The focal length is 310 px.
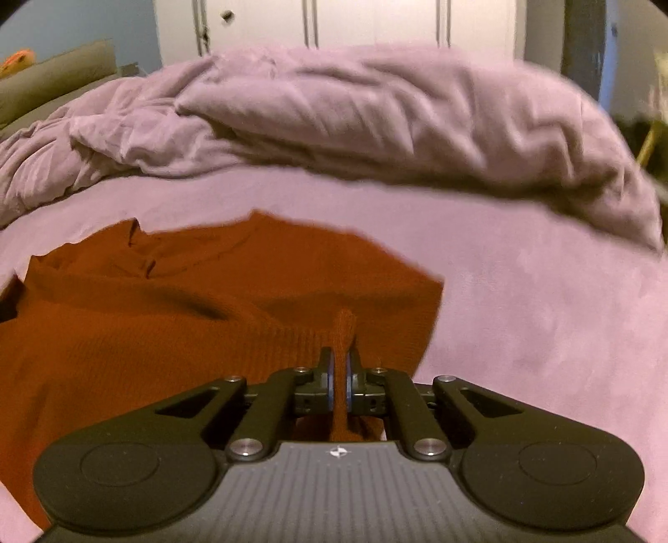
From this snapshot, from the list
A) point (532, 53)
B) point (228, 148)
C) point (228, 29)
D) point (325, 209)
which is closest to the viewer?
point (325, 209)

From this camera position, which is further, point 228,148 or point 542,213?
point 228,148

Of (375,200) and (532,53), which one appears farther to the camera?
(532,53)

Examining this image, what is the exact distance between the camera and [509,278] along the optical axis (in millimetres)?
228

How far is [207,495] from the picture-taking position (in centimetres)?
4.0

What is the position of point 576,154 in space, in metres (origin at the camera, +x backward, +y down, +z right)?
(-0.247, -0.140, 0.262)

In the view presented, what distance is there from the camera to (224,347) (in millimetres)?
157

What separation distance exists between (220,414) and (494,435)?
64 mm

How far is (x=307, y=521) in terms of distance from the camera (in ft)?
0.124

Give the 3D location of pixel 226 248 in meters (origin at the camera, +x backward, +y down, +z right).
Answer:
(-0.268, -0.030, -0.102)

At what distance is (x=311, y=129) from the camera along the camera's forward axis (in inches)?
14.47

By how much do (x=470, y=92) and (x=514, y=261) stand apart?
20.3 centimetres

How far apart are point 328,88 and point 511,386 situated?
39.4 cm

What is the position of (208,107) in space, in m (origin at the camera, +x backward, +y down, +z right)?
(-0.422, -0.285, -0.214)

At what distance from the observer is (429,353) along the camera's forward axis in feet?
0.610

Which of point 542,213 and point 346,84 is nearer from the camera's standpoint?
point 542,213

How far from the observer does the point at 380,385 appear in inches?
3.81

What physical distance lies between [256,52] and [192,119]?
44.4 centimetres

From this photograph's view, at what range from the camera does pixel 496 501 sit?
0.037 m

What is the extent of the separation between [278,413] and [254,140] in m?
0.453

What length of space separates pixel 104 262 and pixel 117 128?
42.3 cm

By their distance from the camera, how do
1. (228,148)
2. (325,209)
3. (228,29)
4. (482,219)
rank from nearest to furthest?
1. (482,219)
2. (325,209)
3. (228,148)
4. (228,29)

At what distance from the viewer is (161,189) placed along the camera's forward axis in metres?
0.430
